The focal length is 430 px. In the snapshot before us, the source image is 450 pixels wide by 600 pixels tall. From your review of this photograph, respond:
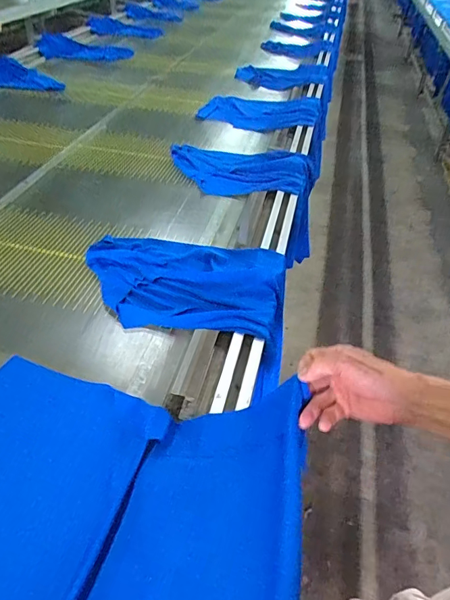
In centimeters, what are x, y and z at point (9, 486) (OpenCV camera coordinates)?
(-26.9, 23.3, 53.5)

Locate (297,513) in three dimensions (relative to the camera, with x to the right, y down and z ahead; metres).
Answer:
(0.073, 0.213, 0.429)

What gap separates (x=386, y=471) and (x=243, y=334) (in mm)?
926

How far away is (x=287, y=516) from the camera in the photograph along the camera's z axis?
43.0 centimetres

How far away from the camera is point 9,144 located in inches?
47.74

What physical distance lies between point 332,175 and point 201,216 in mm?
1804

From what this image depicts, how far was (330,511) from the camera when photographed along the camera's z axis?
128.5cm

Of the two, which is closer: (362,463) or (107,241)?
(107,241)

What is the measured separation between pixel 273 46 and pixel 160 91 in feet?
3.020

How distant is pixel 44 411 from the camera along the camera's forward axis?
601mm

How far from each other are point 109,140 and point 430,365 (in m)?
1.508

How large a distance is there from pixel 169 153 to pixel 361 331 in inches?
44.78

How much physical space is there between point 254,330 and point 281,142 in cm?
91.5

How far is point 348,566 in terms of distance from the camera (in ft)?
3.987

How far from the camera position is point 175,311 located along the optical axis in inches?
28.91

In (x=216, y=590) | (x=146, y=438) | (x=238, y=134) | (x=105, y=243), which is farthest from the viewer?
(x=238, y=134)

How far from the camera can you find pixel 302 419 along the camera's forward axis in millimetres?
457

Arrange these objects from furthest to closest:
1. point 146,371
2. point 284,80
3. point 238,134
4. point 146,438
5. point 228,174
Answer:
point 284,80 > point 238,134 > point 228,174 > point 146,371 > point 146,438

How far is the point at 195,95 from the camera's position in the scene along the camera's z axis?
5.471ft

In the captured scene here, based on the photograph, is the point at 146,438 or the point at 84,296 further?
the point at 84,296

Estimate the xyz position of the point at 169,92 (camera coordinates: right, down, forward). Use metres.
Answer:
(-0.216, -0.801, 1.656)

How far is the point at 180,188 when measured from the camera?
1047 mm

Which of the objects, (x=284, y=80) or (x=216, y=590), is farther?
(x=284, y=80)
